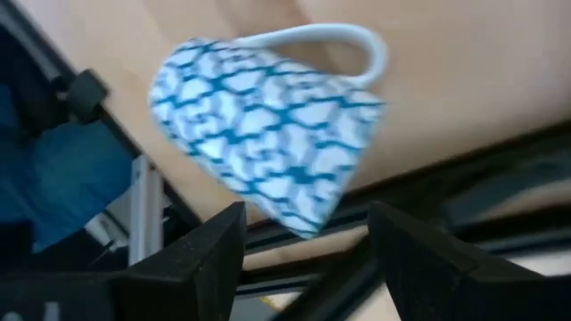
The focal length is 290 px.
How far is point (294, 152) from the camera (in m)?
0.127
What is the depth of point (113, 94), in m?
0.250
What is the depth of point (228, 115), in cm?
13.4
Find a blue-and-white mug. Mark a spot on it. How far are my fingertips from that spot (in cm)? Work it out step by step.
Where the fingertips would meet: at (311, 211), depth ≈ 10.9 cm
Blue-and-white mug: at (267, 146), depth ≈ 13.0 cm
Ahead = object depth - fingertip depth = 13.0 - 10.9 = 2.1 cm
Right of the fingertips ≈ -1.8 cm
Down from the fingertips ≈ -2.6 cm
Distance = √(ahead² + right² + down²) = √(2.1² + (-1.8)² + (-2.6)²) = 3.8 cm
